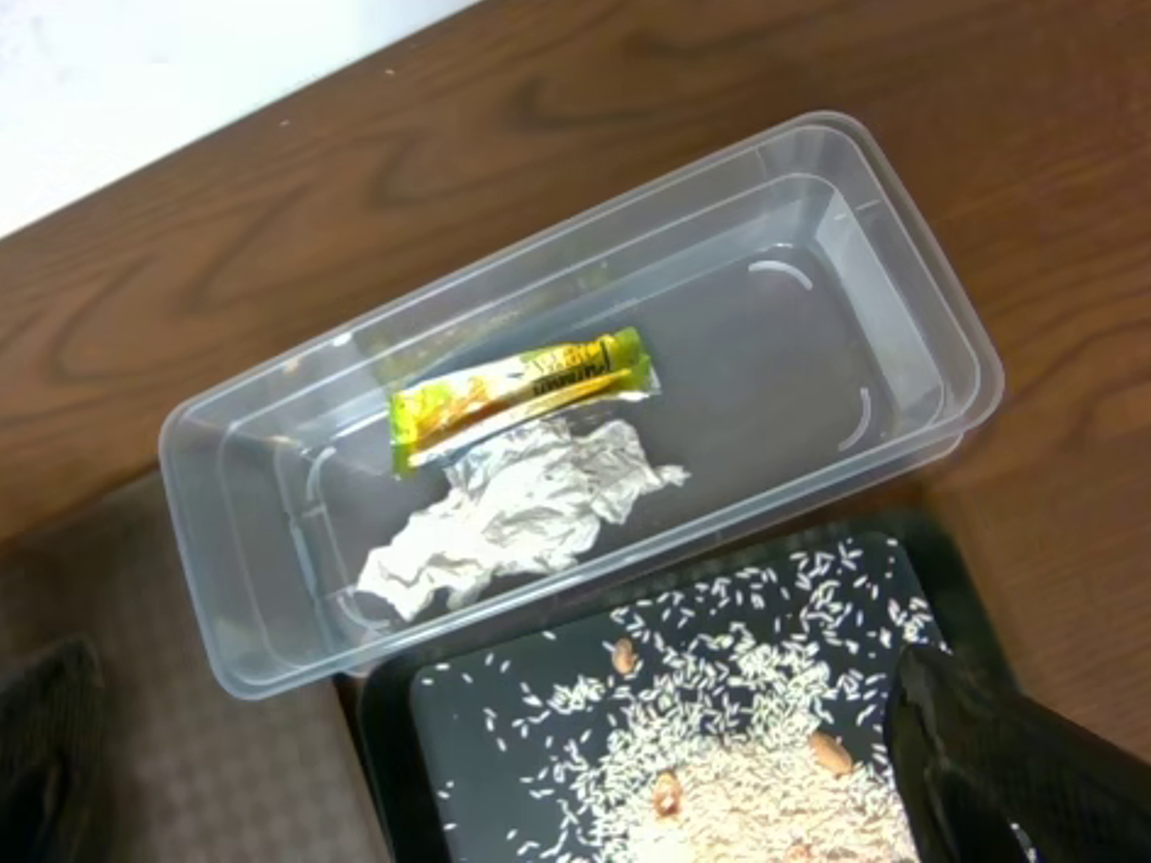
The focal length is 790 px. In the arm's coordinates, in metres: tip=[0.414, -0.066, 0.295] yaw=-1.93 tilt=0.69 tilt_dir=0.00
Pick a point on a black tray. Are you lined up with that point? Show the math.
Black tray: at (506, 639)
Going straight down, the gripper lands at: (662, 622)
Gap right in the image ≈ -0.076 m
Gap up in the image ≈ -0.010 m
Image right, in the arm's axes = (cos(yaw), sin(yaw)) = (cos(-1.93), sin(-1.93)) = (-0.352, -0.936)
Image up, in the arm's axes = (-sin(yaw), cos(yaw)) = (0.936, -0.352)
Move = gap right * image right + gap up * image up = -0.076 * (-0.352, -0.936) + (-0.010) * (0.936, -0.352) = (0.017, 0.075) m
New position = tip + move = (0.414, -0.066) + (0.017, 0.075) = (0.431, 0.009) m
Length of the move = sqrt(0.017^2 + 0.075^2) = 0.077 m
Lined up (within 0.02 m)? 0.077 >= 0.02, so no
